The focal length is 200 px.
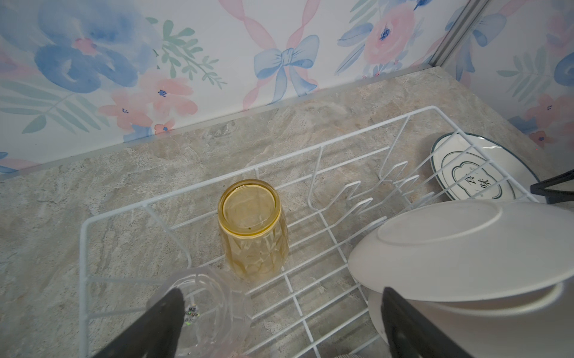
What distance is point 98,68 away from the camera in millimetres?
282

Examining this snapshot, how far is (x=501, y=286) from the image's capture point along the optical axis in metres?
0.129

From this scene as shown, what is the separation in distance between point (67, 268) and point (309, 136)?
1.335 ft

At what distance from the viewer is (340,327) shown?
0.821 feet

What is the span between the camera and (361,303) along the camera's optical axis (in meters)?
0.266

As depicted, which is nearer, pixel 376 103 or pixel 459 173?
pixel 459 173

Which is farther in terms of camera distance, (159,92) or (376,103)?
(376,103)

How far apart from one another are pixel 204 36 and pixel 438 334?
1.302 feet

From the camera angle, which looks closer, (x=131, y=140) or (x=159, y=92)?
(x=159, y=92)

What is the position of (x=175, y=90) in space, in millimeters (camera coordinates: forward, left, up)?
(350, 186, 153)

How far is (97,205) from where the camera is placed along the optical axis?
0.981 feet

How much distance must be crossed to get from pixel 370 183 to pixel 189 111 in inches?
14.35

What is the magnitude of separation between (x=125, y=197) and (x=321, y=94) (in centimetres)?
43.2

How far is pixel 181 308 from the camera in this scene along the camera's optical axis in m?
0.091

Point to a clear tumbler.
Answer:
(202, 312)

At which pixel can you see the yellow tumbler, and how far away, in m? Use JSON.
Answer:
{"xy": [253, 229], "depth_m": 0.184}

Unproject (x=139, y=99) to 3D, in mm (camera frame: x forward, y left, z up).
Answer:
(334, 238, 132)

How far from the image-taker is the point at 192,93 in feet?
1.202

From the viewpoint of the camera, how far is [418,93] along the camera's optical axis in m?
0.503
